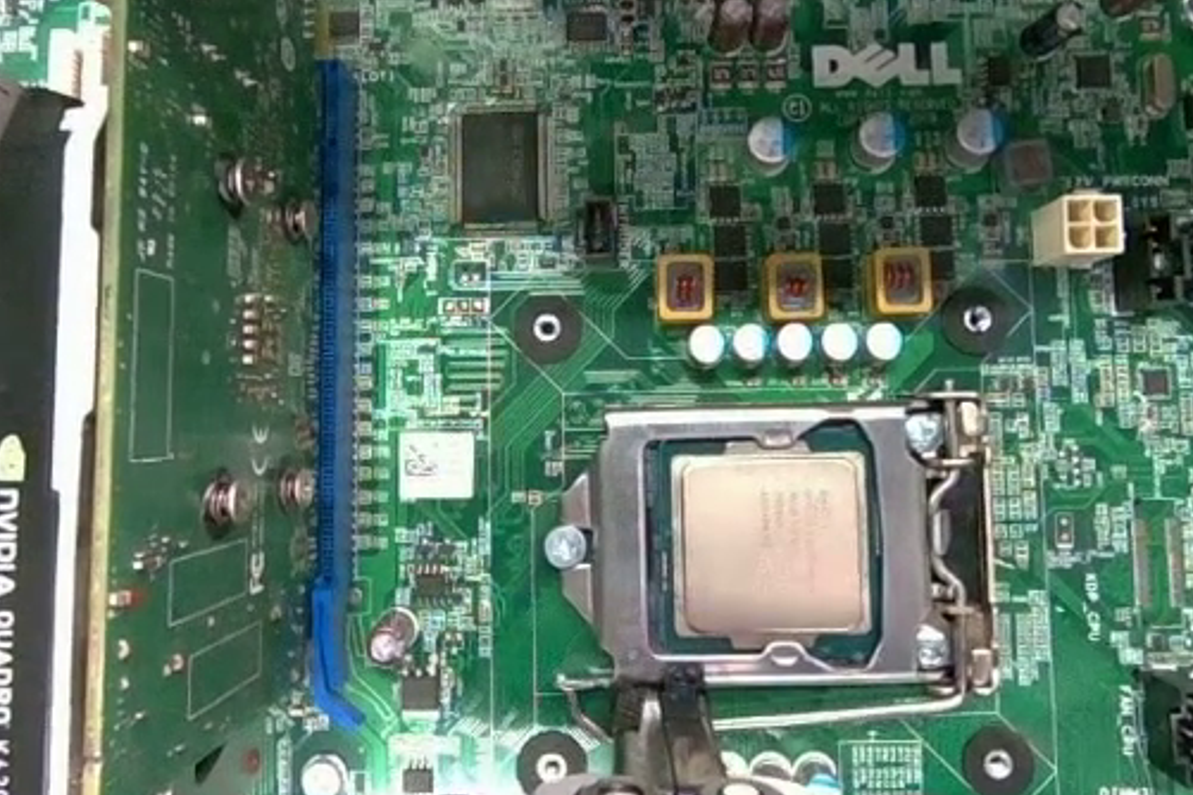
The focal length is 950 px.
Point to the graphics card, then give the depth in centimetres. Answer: (3,472), 9.6 centimetres
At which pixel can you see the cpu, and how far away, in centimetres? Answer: (772,553), 15.7 centimetres
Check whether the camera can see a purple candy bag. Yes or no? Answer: no
